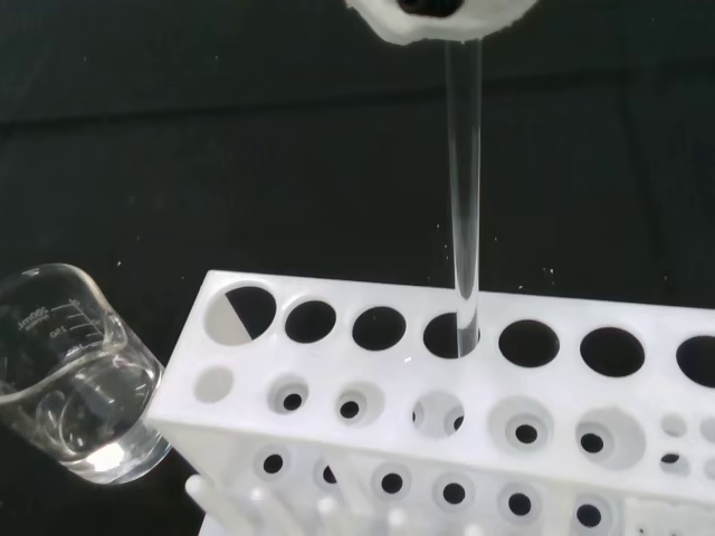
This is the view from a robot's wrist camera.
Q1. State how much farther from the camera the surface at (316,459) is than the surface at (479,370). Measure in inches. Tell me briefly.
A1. By about 3.1 inches.

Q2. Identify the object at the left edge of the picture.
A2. It is a clear glass beaker with some clear liquid in it.

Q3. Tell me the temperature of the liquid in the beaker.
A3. I can't tell the liquid's temperature from a photo.

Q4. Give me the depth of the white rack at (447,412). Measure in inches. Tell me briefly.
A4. About 10.5 inches from the camera.

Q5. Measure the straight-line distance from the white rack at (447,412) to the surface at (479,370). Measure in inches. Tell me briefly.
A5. Roughly 1.0 inches.

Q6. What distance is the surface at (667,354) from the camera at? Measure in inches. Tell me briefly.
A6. The depth is 9.5 inches.

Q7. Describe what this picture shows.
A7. A clear glass tube or rod hangs down from a whitish piece at the top edge to a white plastic rack with rows of round holes, with a glass beaker of clear liquid to the left, all against a black surface.

